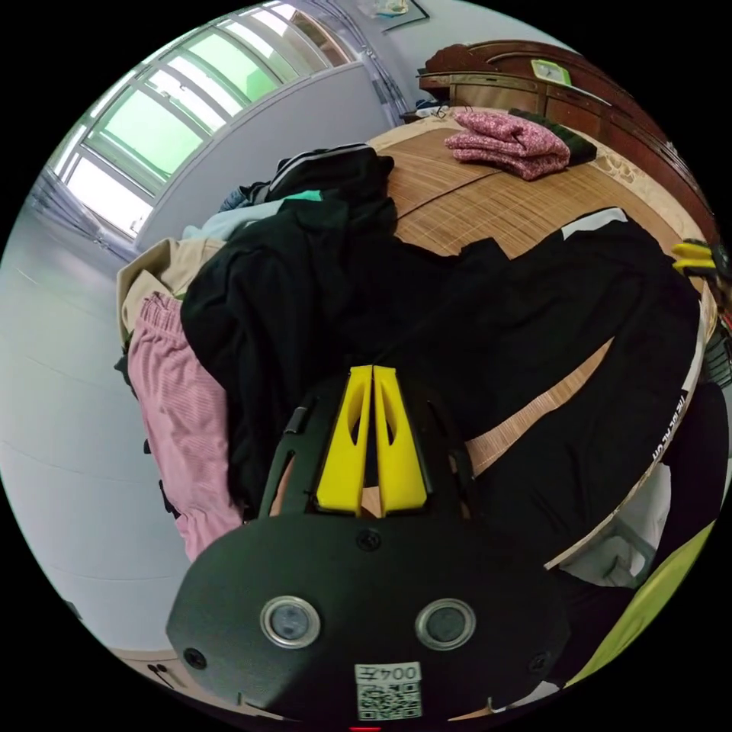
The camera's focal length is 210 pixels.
1. What distance separates pixel (217, 349) from the camera? In inches, please. Return JSON.
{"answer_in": 12.4}
2. What depth does the camera see pixel (402, 218) at? In inches, please. Return JSON.
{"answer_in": 26.2}
3. Who's closer to the camera, pixel (541, 333) or pixel (461, 251)? Return JSON.
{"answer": "pixel (541, 333)"}
4. Give the depth of pixel (250, 458) relative to the camera. In inches, please. Return JSON.
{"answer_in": 15.2}
5. How far away does pixel (469, 197) sit from the point where this was shot? In inches, please. Return JSON.
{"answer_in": 23.0}
6. Pixel (367, 331) — depth? In inches, please. Return JSON.
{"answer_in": 16.3}
7. Taking depth into account, what's the distance between pixel (217, 349) and pixel (469, 197)? In inches, please. Return JSON.
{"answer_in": 36.2}
